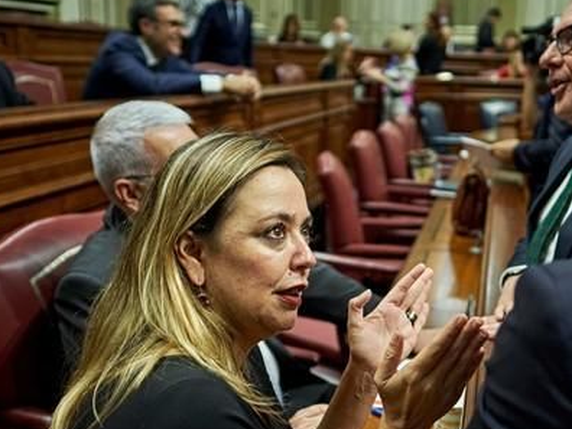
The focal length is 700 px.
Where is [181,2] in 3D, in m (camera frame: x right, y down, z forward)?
(-0.86, -1.76, 6.00)

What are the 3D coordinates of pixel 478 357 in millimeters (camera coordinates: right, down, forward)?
(247, 184, 882)

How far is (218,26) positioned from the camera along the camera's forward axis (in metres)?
5.42

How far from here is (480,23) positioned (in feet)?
36.7

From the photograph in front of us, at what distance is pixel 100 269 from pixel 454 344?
986 mm

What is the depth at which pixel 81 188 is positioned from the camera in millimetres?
2515

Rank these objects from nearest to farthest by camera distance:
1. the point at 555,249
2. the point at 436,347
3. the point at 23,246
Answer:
the point at 436,347
the point at 555,249
the point at 23,246

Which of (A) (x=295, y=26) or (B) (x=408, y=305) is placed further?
(A) (x=295, y=26)

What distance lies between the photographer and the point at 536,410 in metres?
0.52

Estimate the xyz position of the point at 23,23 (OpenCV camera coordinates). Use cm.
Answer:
(-170, -124, 478)

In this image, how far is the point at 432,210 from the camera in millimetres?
3294

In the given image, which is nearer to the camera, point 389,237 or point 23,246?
point 23,246

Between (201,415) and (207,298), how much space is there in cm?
31

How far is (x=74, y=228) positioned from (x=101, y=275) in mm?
416

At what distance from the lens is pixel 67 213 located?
8.10ft

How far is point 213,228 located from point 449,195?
2641 mm

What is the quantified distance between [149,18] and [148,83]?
1.56ft

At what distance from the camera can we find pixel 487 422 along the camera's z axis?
583mm

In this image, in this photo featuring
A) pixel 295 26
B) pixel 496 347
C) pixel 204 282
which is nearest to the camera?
pixel 496 347

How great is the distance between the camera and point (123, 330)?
40.8 inches

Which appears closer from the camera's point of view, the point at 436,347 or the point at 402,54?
the point at 436,347

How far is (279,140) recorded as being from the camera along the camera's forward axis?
3.96ft

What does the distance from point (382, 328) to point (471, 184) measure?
1.78 meters
